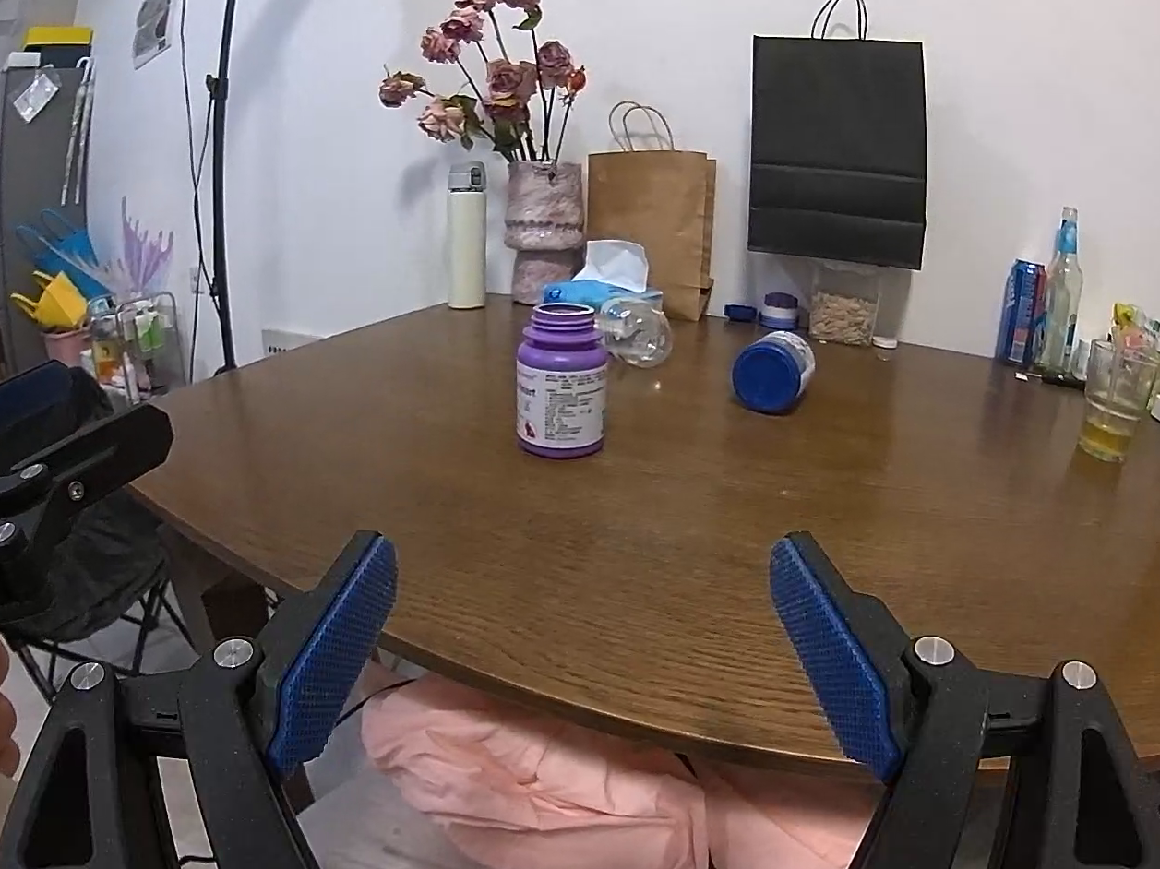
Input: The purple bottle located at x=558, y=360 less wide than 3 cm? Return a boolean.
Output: False
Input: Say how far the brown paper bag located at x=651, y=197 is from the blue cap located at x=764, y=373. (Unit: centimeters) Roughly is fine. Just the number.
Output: 47
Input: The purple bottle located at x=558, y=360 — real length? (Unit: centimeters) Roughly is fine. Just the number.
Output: 10
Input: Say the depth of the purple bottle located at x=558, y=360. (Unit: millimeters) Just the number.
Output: 371
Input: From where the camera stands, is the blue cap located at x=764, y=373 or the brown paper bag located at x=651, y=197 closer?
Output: blue cap
